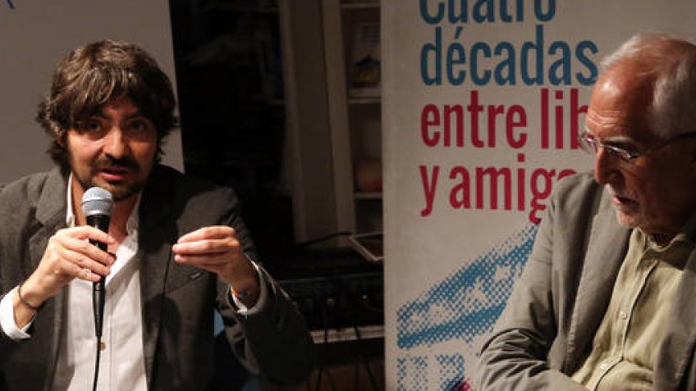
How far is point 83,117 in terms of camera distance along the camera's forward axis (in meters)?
2.17

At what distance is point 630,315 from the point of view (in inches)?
79.4

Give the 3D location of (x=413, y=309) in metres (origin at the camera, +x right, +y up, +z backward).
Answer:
(0.18, -0.31, -2.86)

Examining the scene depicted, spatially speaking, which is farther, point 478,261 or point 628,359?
point 478,261

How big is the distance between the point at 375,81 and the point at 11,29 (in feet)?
4.19

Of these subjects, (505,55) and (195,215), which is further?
(505,55)

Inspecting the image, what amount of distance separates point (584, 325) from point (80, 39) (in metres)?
1.55

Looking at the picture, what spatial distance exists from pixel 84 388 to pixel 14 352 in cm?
16

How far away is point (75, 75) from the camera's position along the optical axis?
2195mm

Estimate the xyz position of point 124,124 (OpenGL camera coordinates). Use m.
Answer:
(-0.46, 0.15, -2.20)

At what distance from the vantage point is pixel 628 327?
6.63 feet

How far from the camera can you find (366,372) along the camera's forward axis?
139 inches

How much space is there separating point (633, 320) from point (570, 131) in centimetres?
82

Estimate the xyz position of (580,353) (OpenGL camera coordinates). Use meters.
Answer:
(0.46, -0.31, -2.09)

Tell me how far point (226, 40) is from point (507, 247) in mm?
1208

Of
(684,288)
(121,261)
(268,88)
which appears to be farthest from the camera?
(268,88)

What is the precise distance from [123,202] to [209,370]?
40 centimetres

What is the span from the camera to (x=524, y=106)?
2744 mm

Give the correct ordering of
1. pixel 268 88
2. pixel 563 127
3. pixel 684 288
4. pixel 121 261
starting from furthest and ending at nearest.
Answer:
pixel 268 88, pixel 563 127, pixel 121 261, pixel 684 288

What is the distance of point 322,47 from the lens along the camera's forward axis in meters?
3.61

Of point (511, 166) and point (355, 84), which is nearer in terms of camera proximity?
point (511, 166)

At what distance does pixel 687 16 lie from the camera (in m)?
2.67

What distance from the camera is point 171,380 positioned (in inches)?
86.5
